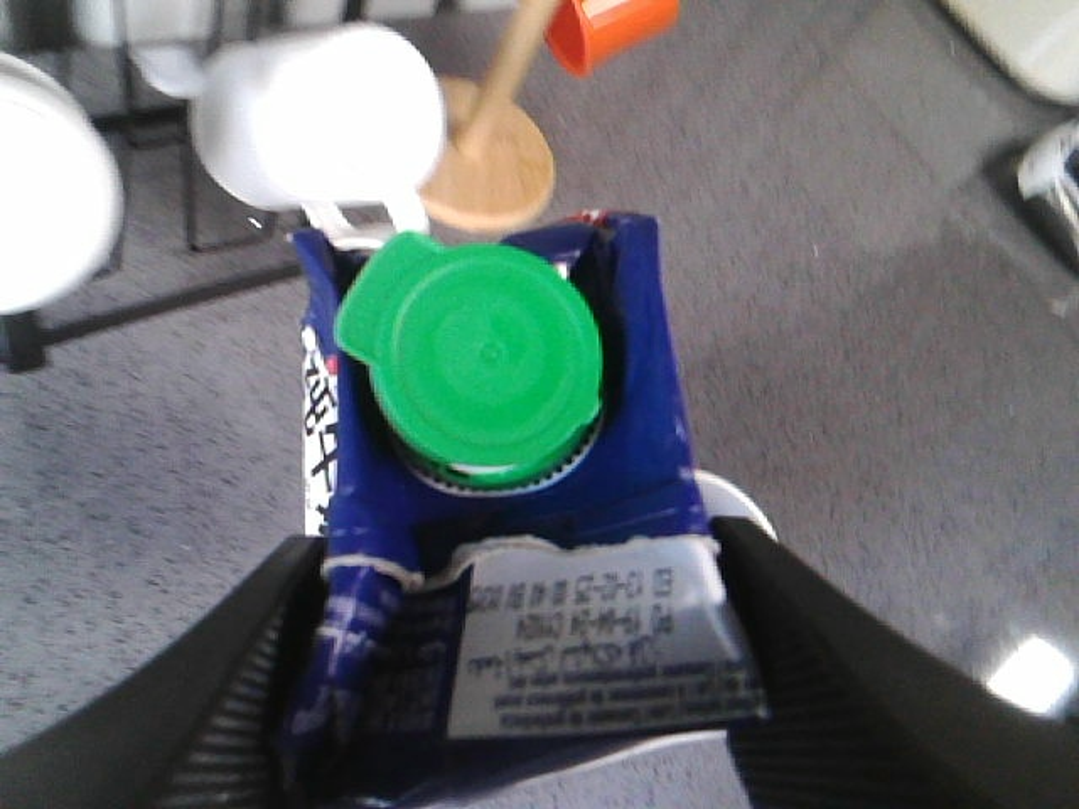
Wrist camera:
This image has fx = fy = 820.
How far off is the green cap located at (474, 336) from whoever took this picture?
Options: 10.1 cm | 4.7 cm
10.1 cm
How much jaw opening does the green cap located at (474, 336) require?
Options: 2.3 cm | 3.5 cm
3.5 cm
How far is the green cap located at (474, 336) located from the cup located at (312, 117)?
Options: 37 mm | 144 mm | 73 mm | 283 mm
283 mm
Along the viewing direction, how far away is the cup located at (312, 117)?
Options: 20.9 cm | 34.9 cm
34.9 cm
